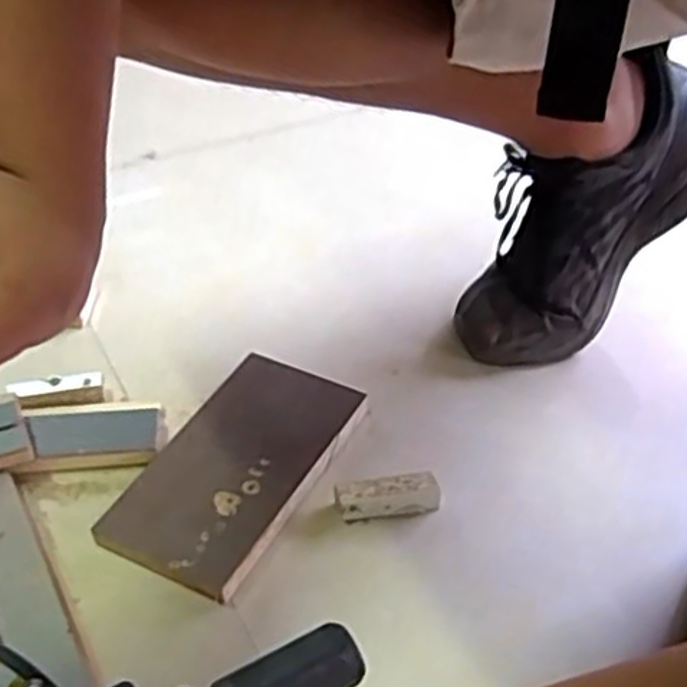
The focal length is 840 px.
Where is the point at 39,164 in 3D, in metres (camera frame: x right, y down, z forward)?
(-0.115, -0.065, 0.348)

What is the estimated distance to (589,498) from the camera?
60.9 centimetres

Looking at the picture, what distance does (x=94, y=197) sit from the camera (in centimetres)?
36.8

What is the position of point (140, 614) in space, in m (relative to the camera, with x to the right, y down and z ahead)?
(-0.130, 0.175, 0.526)

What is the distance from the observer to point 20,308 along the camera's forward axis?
305 mm

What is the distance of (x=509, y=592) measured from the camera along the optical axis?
54.3cm

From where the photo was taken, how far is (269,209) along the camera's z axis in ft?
2.906

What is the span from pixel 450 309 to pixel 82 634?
16.11 inches

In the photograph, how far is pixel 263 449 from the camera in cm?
61.1

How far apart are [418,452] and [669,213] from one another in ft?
0.894

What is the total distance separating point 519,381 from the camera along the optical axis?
68.3 centimetres

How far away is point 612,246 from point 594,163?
0.079 meters

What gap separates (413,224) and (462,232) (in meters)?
0.052

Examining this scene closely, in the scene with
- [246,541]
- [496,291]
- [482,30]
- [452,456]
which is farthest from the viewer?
[496,291]

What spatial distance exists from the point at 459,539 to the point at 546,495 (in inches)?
3.27

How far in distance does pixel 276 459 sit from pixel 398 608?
144 millimetres

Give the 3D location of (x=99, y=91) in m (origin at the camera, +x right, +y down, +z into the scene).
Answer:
(-0.099, -0.099, 0.379)

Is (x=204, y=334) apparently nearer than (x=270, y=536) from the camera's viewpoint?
No

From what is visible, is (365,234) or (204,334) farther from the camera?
(365,234)

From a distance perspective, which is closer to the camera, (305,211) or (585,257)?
(585,257)

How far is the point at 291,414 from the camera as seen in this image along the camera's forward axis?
63.5 centimetres

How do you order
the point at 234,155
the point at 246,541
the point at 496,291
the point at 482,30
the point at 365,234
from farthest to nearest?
the point at 234,155, the point at 365,234, the point at 496,291, the point at 246,541, the point at 482,30

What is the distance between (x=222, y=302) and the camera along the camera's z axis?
29.87 inches
